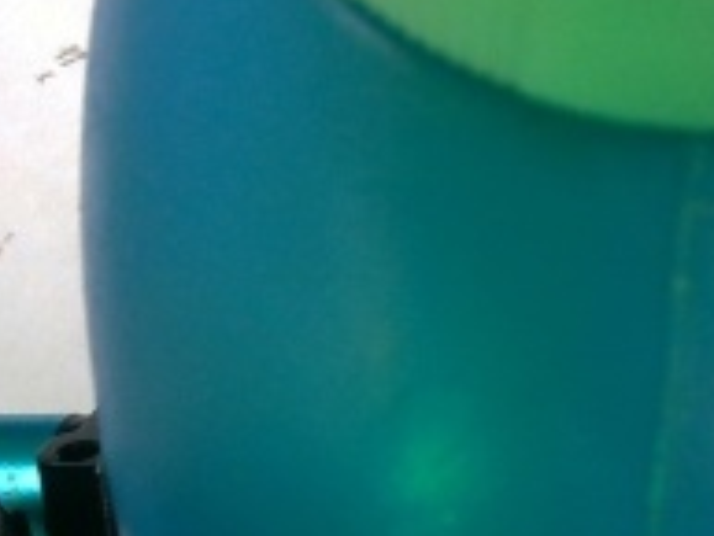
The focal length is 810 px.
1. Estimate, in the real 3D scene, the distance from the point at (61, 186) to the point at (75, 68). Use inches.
That's roughly 1.5 inches.
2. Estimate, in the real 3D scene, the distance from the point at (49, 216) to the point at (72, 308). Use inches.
That's roughly 1.1 inches.
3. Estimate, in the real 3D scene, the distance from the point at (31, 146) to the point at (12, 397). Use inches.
That's roughly 2.8 inches.
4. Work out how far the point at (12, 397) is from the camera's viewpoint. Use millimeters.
199 millimeters.
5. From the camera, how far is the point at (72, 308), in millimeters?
Somewhere near 207 millimeters.
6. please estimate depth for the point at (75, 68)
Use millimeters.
I'd estimate 232 millimeters.
